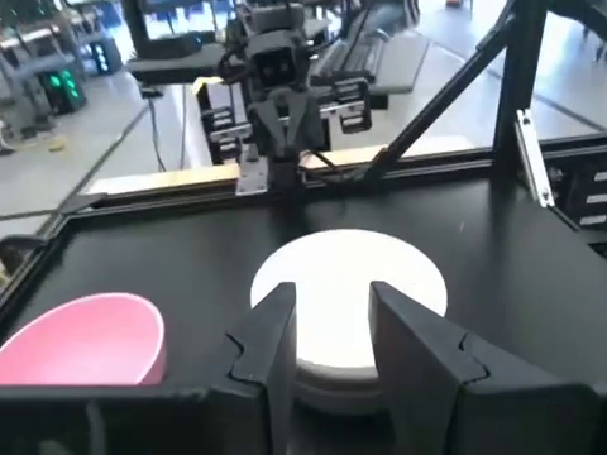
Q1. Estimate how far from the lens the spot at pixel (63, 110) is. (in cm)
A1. 504.3

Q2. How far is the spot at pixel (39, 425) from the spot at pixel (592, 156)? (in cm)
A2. 83.7

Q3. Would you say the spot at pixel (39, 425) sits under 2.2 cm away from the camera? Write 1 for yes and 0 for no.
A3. 0

